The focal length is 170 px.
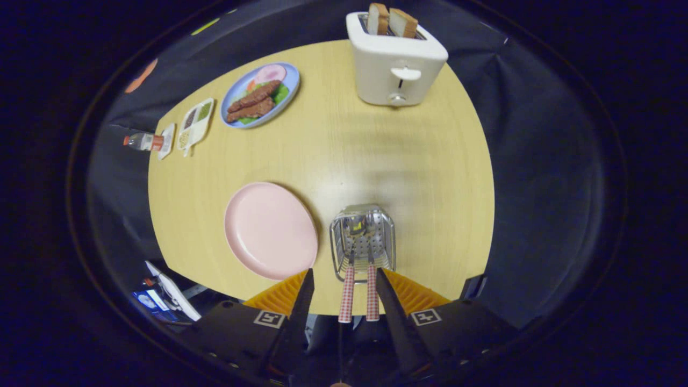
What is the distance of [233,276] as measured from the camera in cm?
30.9

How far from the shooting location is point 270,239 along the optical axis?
0.298m

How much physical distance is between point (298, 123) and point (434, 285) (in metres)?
0.452

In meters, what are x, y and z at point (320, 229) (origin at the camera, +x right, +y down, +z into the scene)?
(-0.049, 0.065, 0.291)

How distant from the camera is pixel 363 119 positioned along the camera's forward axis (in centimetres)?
28.7

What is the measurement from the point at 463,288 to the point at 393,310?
32.8cm

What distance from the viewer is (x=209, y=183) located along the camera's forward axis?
1.029 ft

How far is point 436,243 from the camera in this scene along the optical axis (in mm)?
272

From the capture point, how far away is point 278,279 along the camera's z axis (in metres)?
0.279

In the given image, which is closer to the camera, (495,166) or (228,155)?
(495,166)

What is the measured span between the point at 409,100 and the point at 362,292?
414 mm

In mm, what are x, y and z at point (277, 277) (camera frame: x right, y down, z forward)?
(-139, 180, 282)

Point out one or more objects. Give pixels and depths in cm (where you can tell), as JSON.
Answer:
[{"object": "round pale-wood table", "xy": [408, 177], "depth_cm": 28.0}, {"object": "orange band", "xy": [142, 77]}]

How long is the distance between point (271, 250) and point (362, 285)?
0.191 m

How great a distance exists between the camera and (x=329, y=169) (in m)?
0.291

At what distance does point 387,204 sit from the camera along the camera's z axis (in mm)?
282
